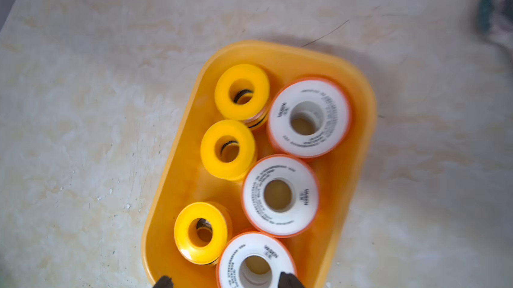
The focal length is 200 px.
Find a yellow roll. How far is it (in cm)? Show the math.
Position in the image: (202, 229)
Edge pixels: (174, 233), (232, 233)
Span in pixels = 232 - 174 = 58 px
Real span ≈ 6.2 cm
Distance from the camera = focal length × real span / span in pixels = 200 × 6.2 / 58 = 21.4 cm
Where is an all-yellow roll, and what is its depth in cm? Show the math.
Position in the image: (226, 134)
Edge pixels: (201, 143), (256, 156)
Span in pixels = √((256 - 201)² + (156 - 143)²) = 57 px
Real span ≈ 6.1 cm
Distance from the camera = focal length × real span / span in pixels = 200 × 6.1 / 57 = 21.4 cm
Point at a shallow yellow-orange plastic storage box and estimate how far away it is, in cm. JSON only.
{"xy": [188, 185], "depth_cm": 24.1}
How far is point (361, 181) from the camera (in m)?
0.221
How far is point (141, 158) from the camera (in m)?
0.286
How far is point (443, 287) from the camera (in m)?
0.196
